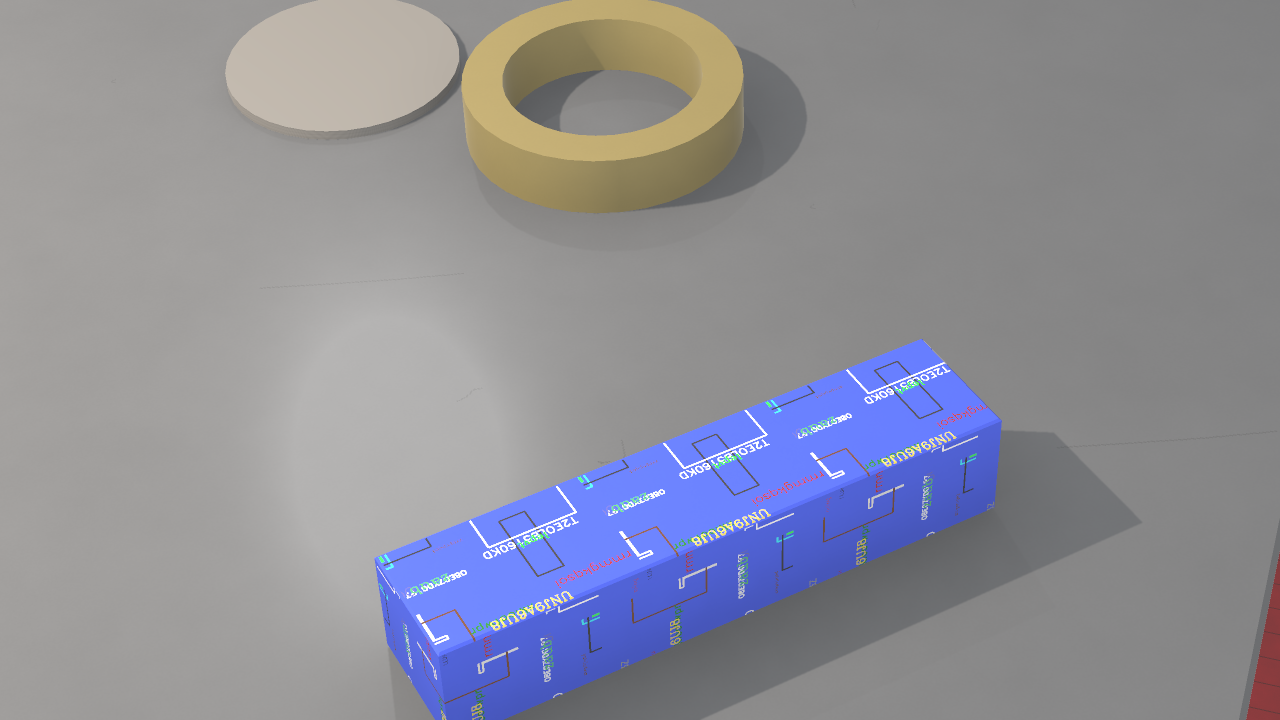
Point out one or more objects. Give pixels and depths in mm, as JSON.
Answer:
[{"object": "box", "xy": [687, 535], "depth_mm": 738}]

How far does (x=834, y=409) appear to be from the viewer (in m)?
0.776

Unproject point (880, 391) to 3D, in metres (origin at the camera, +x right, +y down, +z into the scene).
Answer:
(0.076, 0.010, 0.782)

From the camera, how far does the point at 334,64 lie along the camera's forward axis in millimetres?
988

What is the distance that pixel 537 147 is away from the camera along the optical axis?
0.909 metres

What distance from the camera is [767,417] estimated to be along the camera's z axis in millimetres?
775

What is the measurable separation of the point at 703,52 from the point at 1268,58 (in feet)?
0.736

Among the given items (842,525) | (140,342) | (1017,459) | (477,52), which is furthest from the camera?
(477,52)

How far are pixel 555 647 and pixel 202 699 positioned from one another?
0.110 meters

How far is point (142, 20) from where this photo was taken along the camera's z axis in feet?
3.356

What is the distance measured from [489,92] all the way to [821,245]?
0.141 metres

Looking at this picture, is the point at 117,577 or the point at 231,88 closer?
the point at 117,577

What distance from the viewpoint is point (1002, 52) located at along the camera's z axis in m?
0.986

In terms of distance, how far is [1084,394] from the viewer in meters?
0.836

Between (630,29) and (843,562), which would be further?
(630,29)

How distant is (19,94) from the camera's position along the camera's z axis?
98.6 cm

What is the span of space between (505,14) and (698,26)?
9.5 centimetres

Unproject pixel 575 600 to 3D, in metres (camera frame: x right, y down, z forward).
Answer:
(-0.019, 0.070, 0.721)
